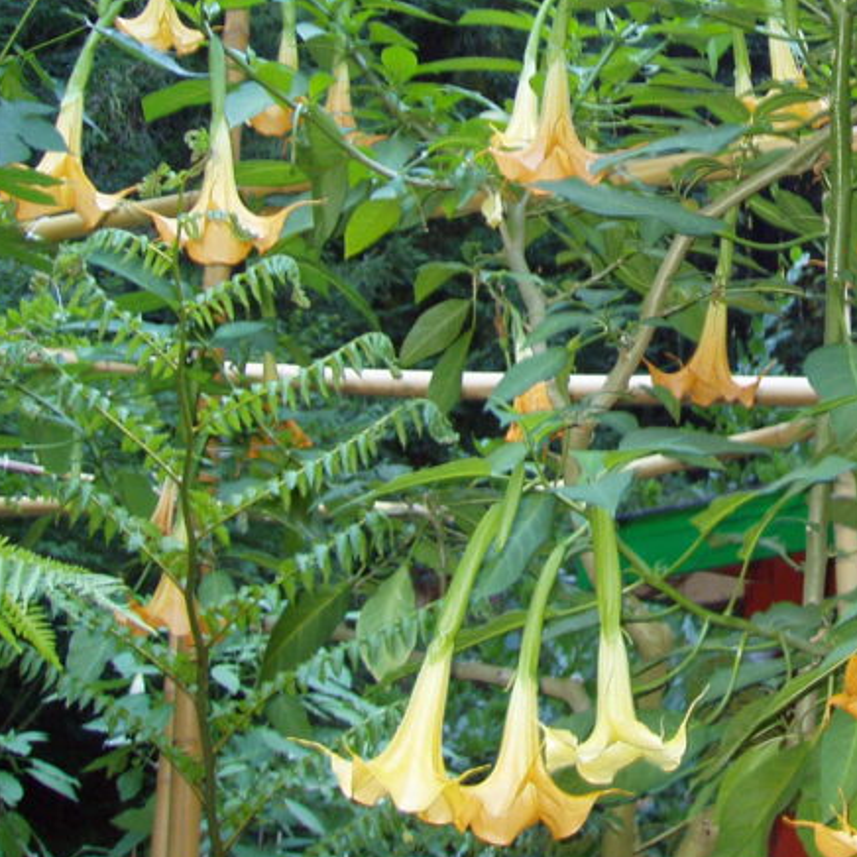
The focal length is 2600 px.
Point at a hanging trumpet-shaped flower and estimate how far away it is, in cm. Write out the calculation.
Location: (427, 708)
Edge pixels: (399, 804), (519, 474)
Span in pixels = sqrt((519 - 399)^2 + (804 - 474)^2) = 351 px
True span ≈ 25.6 cm
Depth = focal length * true span / span in pixels = 2600 * 25.6 / 351 = 189.6 cm
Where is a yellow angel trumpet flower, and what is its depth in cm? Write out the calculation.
Location: (525, 753)
Edge pixels: (514, 840), (547, 559)
Span in pixels = sqrt((547 - 514)^2 + (840 - 559)^2) = 283 px
True span ≈ 20.4 cm
Depth = focal length * true span / span in pixels = 2600 * 20.4 / 283 = 187.4 cm
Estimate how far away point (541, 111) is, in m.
2.559
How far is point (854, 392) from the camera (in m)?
2.133
